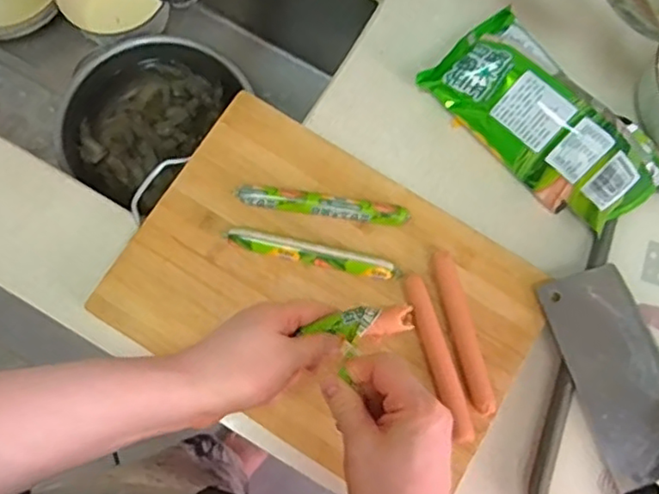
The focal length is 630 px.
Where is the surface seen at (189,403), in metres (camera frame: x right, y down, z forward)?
(-0.084, 0.094, 0.379)

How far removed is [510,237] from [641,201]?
119 millimetres

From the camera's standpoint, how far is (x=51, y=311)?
23.37 inches

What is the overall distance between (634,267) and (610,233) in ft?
0.131

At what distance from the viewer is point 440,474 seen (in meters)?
0.363

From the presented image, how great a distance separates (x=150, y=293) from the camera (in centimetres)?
57.4

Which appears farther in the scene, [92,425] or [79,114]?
[79,114]

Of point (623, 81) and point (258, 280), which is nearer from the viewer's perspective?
point (258, 280)

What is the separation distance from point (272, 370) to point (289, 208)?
208 millimetres

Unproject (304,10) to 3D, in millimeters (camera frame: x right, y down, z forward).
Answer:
(-32, -294, 786)

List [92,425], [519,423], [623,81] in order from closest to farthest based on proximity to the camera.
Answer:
1. [92,425]
2. [519,423]
3. [623,81]

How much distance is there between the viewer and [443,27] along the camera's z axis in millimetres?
659

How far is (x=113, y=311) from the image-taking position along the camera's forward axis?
1.869ft

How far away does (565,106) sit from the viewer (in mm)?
571

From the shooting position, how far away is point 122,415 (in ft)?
1.193

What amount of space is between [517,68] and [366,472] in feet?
1.303

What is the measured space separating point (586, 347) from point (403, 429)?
0.276 metres

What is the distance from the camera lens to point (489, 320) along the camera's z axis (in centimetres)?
57.7

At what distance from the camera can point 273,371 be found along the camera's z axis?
0.405 meters

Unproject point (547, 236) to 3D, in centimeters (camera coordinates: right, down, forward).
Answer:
(21.1, -1.0, 61.4)

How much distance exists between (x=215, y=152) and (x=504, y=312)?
0.308 m

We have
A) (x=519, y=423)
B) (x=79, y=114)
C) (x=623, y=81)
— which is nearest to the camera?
(x=519, y=423)

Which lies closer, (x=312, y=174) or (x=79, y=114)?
(x=312, y=174)
